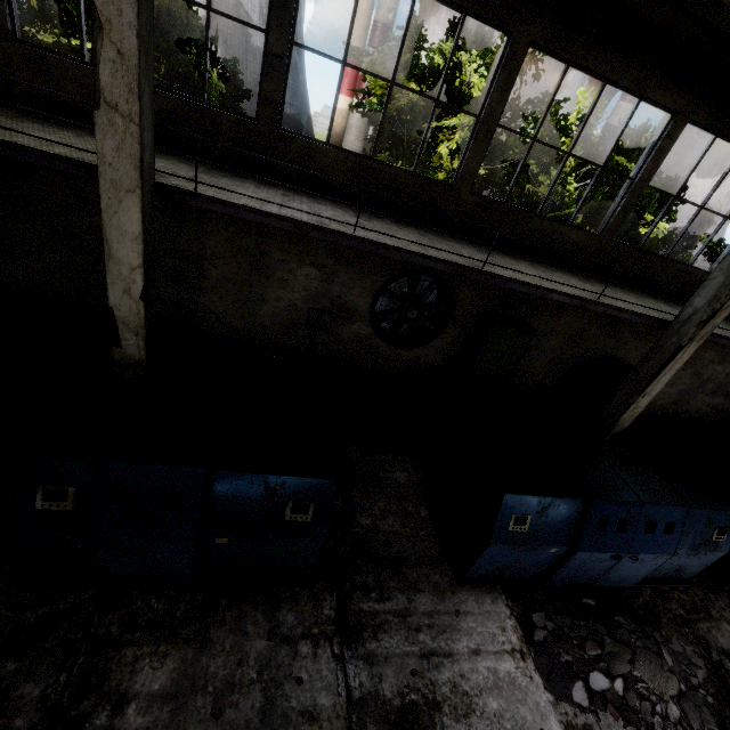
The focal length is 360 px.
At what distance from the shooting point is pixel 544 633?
5.52m

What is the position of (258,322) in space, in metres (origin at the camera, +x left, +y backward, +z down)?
(2.61, -8.93, -1.05)

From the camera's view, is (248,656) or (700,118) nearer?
(248,656)

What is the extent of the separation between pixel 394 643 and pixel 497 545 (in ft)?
6.44

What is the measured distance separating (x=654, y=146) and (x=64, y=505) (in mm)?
12097

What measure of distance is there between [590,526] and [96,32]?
878 centimetres

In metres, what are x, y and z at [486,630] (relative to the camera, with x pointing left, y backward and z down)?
(-1.77, -5.32, 3.86)

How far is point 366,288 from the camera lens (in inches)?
348

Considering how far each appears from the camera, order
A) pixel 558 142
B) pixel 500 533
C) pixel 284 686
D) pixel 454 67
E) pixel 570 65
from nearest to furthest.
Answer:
pixel 284 686
pixel 500 533
pixel 570 65
pixel 454 67
pixel 558 142

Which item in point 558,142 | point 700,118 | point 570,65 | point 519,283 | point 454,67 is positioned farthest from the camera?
point 558,142

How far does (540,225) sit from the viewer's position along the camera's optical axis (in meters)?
8.55

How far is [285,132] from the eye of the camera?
6.86m

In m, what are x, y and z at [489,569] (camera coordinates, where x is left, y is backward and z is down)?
(-1.98, -5.79, 3.25)

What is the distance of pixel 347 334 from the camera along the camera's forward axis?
31.1ft

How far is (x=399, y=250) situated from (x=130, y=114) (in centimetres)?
377

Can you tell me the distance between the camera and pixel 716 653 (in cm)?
610

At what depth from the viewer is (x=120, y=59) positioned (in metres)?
3.81

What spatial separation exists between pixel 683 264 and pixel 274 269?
10719 mm

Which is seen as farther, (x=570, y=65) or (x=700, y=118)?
(x=700, y=118)

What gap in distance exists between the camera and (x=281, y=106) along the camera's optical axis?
6684 millimetres

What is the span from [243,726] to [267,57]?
933 cm

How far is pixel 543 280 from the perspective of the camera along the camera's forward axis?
7.12m

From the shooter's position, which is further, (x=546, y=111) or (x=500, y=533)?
(x=546, y=111)
